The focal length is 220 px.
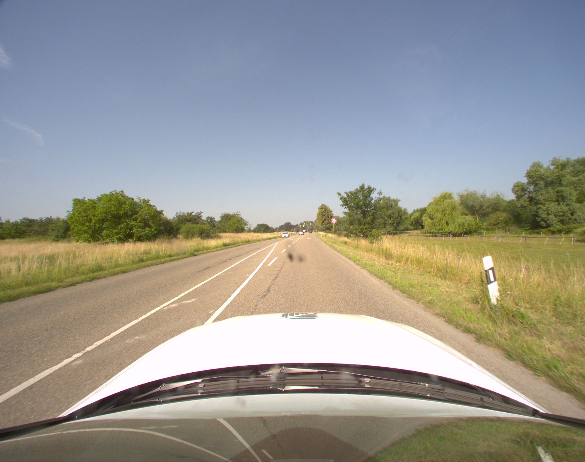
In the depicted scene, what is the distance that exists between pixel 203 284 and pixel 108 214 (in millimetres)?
28012

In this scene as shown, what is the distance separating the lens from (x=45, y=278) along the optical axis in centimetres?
782

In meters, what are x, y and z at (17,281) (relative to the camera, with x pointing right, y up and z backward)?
(-9.15, -1.69, -7.19)

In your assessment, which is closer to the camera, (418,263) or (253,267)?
(418,263)

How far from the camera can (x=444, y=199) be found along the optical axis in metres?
65.6

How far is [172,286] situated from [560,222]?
83367 millimetres

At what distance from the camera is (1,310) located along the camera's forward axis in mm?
4627

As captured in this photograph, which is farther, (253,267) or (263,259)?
(263,259)

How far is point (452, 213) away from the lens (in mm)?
63505

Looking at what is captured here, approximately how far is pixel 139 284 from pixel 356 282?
261 inches

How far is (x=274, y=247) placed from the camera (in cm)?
2088

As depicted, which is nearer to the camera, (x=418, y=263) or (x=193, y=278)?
(x=193, y=278)

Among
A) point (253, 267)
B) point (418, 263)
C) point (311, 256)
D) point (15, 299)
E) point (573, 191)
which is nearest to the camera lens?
point (15, 299)

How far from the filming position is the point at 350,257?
11.6 meters

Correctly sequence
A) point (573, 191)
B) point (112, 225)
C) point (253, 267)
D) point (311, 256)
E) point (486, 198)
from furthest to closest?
1. point (486, 198)
2. point (573, 191)
3. point (112, 225)
4. point (311, 256)
5. point (253, 267)

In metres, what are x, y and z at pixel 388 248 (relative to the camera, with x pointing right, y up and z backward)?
(5.07, -1.01, -12.09)

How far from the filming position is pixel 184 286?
255 inches

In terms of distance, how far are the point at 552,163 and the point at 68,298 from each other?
278 ft

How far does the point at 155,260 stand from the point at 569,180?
279 feet

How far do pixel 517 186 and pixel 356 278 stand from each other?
80.6m

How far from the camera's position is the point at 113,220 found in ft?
88.4

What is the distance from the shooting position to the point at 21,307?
15.8 feet

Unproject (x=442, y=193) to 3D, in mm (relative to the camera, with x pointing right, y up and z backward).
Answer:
(43719, 10593, -65754)
